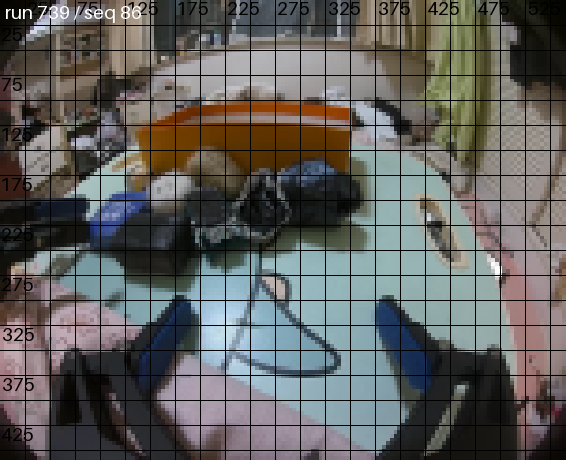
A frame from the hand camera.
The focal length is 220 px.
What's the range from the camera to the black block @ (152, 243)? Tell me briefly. It's 12.3 cm away.
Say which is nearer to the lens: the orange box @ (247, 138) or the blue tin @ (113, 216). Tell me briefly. The blue tin is nearer the lens.
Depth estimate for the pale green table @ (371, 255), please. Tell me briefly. I'd estimate 15.6 cm.
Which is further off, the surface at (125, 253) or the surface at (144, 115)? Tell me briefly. The surface at (144, 115) is more distant.
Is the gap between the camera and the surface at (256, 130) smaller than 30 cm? yes
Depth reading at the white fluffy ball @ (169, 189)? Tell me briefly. That's 16.7 cm.
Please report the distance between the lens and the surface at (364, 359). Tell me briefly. The surface at (364, 359) sits about 9.7 cm away.
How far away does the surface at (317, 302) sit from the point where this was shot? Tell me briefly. Around 12.7 cm.
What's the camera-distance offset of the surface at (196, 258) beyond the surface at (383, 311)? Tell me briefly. Roughly 5.0 cm.
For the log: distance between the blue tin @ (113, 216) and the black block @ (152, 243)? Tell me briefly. It's about 8.0 cm.
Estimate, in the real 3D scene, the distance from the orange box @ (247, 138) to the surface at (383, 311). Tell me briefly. I get 18.7 cm.
